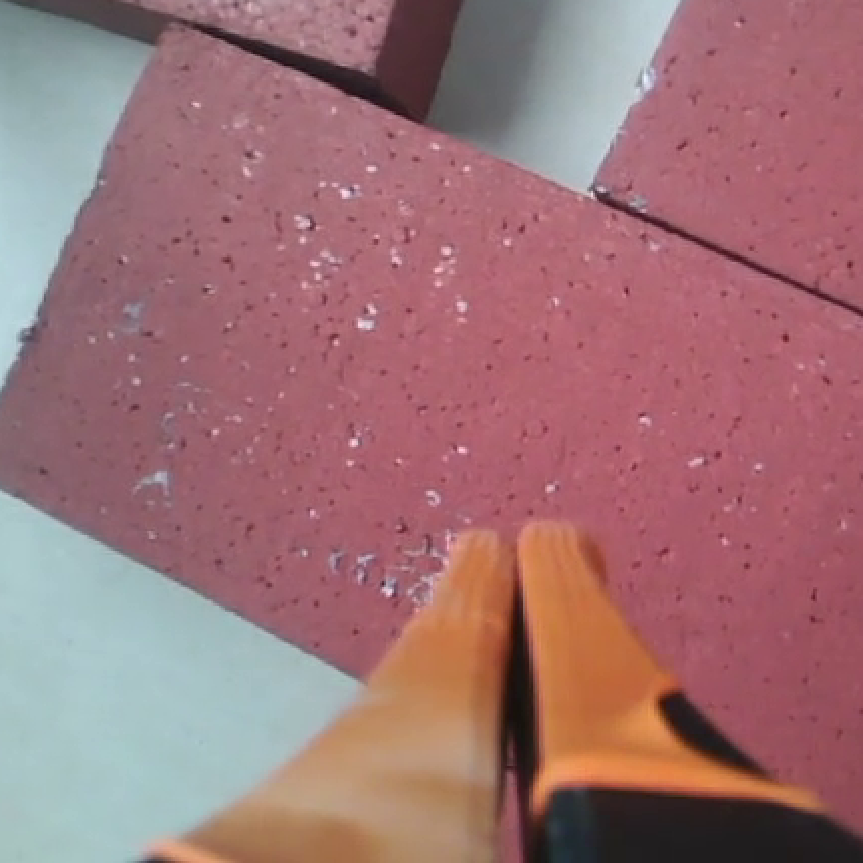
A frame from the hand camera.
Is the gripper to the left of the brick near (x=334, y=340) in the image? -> No.
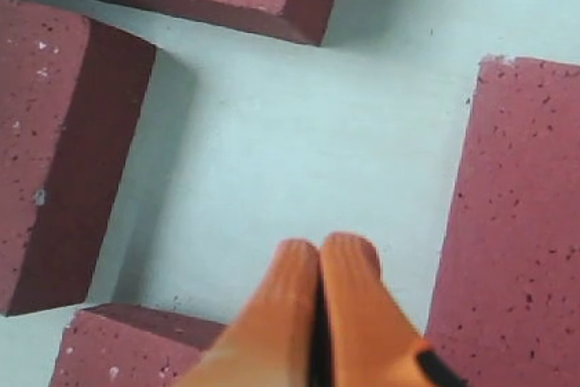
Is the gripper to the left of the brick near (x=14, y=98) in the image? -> No.
